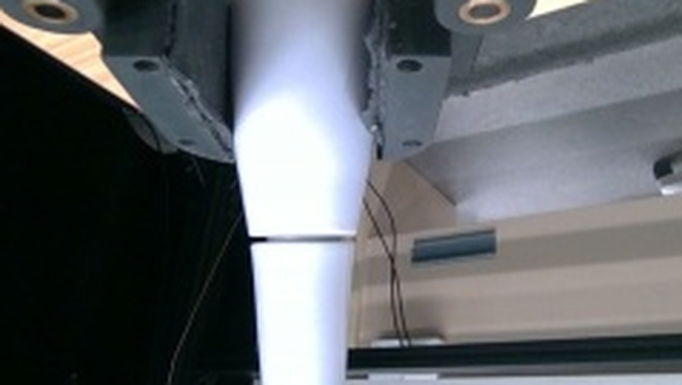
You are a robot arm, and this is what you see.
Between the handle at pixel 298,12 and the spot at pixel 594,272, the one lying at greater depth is the spot at pixel 594,272.
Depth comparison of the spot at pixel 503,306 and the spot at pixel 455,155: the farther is the spot at pixel 455,155.
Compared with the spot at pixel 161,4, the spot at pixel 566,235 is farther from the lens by 1.21 meters.
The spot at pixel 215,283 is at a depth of 1.31 meters.
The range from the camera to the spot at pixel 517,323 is 1.28 meters.
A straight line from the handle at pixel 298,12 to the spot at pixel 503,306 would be 1.30 meters long.
